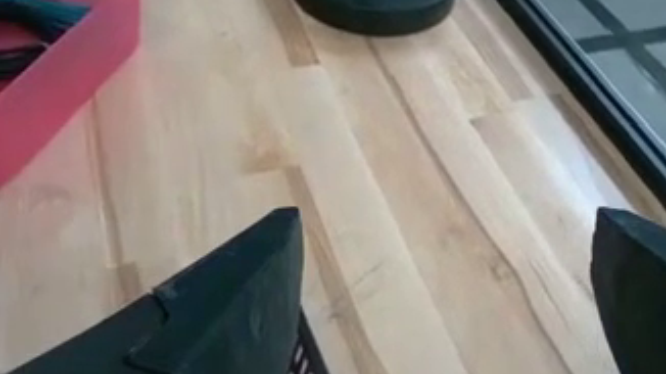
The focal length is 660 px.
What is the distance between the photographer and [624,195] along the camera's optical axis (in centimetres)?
45.4

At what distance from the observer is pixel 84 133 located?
0.459 m

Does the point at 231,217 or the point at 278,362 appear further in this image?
the point at 231,217

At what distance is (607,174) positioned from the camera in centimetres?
46.5

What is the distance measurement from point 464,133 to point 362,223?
115 mm

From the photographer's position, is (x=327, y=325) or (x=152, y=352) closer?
(x=152, y=352)

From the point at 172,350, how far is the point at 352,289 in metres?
0.334

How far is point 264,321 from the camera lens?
3.16 inches

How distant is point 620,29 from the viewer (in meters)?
2.124

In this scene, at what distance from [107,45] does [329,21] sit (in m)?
0.180

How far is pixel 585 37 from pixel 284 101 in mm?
1846

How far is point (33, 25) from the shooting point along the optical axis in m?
0.505

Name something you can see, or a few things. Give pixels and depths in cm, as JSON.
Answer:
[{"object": "bin", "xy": [25, 125], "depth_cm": 41.9}]

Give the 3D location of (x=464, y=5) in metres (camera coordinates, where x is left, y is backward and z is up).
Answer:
(-0.121, -0.590, 0.167)

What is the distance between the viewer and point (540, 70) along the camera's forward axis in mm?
535

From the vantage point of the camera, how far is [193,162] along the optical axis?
1.474 ft

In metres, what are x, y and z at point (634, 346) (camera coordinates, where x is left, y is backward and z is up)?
(-0.042, -0.091, -0.022)

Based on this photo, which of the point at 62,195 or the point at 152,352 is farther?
the point at 62,195
